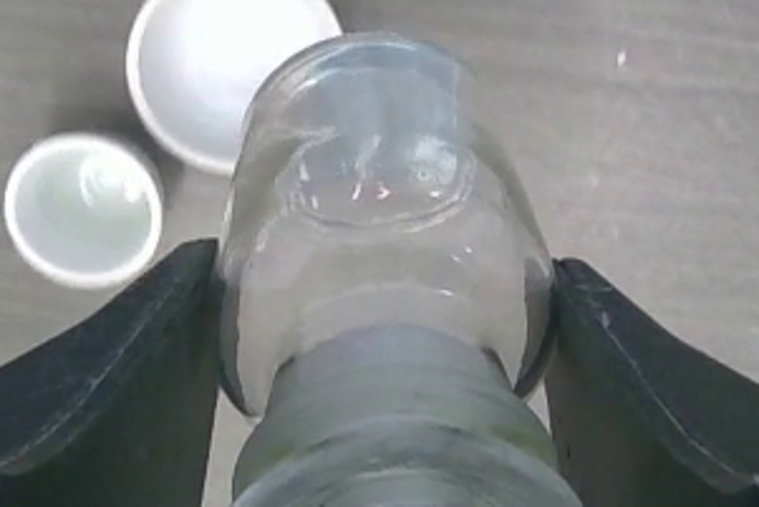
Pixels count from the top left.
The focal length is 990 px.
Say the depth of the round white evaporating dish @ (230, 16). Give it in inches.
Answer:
11.6 inches
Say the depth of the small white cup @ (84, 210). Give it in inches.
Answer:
11.9 inches
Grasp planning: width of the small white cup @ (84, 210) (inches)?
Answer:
1.8 inches
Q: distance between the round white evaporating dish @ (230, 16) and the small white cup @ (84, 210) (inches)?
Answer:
2.9 inches
